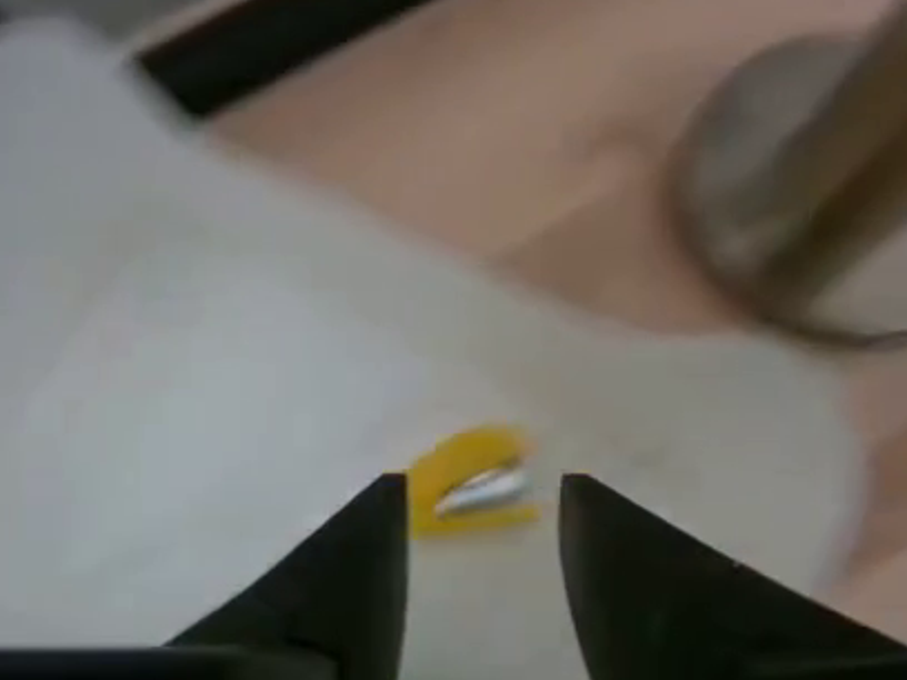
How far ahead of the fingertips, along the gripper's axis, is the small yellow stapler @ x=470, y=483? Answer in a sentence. The small yellow stapler @ x=470, y=483 lies ahead of the gripper tips, along the gripper axis, by 7.9 cm.
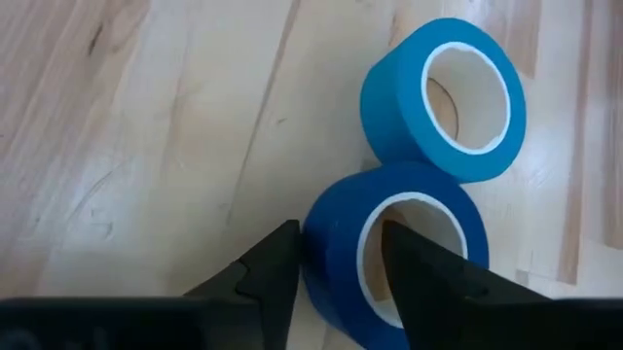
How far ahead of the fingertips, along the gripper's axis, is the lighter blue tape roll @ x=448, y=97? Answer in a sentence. The lighter blue tape roll @ x=448, y=97 lies ahead of the gripper tips, along the gripper axis, by 4.6 cm.
